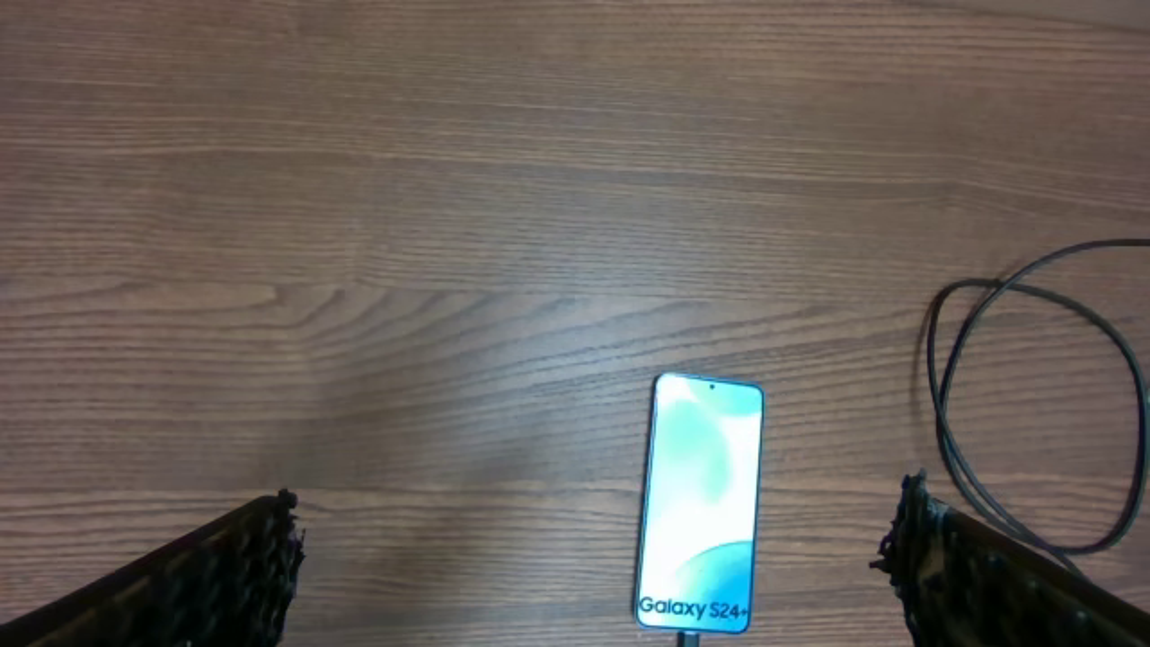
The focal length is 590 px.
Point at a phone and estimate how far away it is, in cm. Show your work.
Pixel: (701, 504)
Edges: (645, 500), (756, 507)
Span in the image = sqrt((756 - 645)^2 + (507 - 500)^2) = 111 px
Actual span: about 7.4 cm
Distance = focal length * actual span / span in the image = 590 * 7.4 / 111 = 39.3 cm
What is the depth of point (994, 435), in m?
0.42
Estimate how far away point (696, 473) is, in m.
0.38
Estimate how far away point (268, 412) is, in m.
0.35
